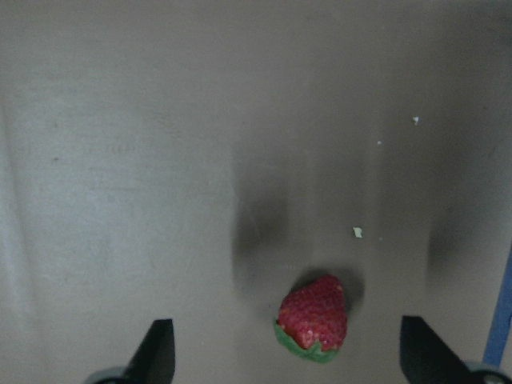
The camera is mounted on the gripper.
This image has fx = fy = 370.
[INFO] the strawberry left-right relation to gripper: Right
